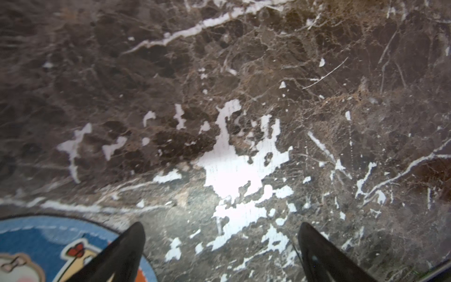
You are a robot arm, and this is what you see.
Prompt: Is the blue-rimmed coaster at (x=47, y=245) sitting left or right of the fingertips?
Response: left

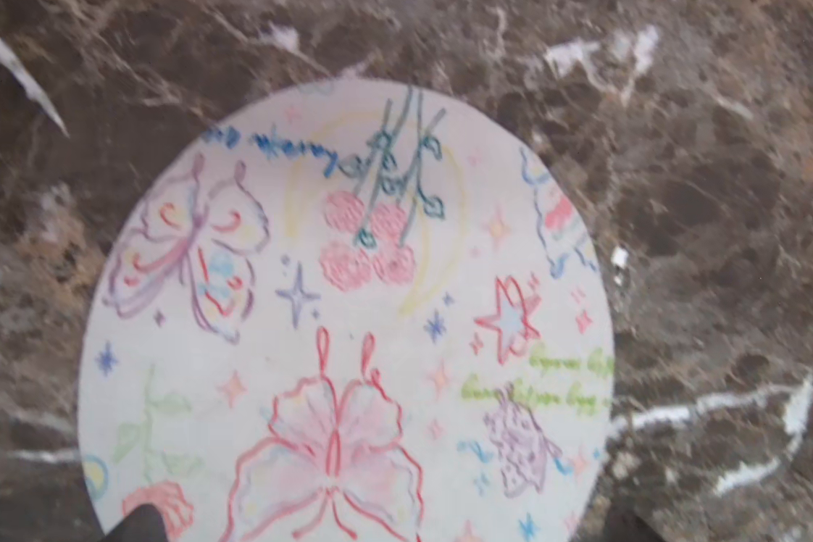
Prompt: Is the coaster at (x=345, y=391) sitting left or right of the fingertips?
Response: left

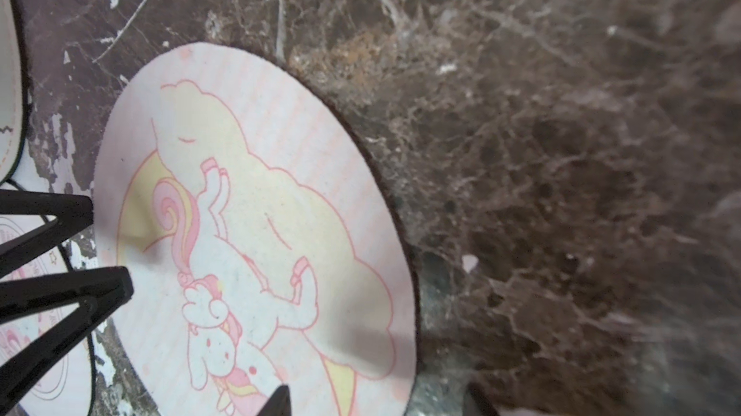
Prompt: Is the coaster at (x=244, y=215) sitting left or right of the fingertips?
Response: left

